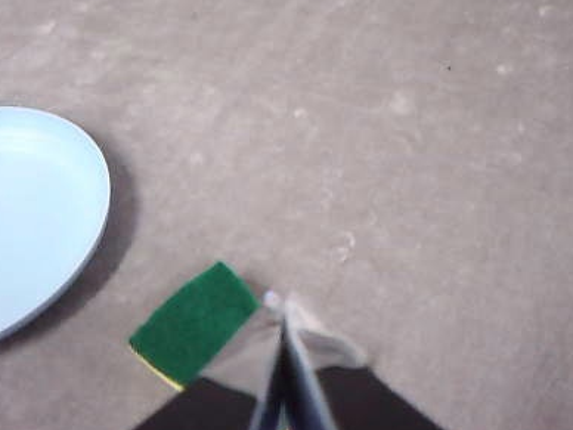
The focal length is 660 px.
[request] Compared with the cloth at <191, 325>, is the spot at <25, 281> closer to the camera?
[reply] No.
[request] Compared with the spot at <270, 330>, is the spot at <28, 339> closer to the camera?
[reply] No.
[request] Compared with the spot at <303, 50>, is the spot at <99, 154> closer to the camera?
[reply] Yes.
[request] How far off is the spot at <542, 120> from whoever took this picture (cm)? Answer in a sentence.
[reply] The spot at <542, 120> has a depth from the camera of 47.7 centimeters.
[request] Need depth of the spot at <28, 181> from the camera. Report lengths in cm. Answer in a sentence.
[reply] The distance from the camera to the spot at <28, 181> comes out to 46.8 centimeters.
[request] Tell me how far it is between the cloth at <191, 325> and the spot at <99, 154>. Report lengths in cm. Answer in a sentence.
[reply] The segment joining the cloth at <191, 325> and the spot at <99, 154> has a length of 15.9 centimeters.
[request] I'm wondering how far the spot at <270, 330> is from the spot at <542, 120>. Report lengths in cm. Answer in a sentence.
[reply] The real-world distance between the spot at <542, 120> and the spot at <270, 330> is approximately 41.8 centimeters.
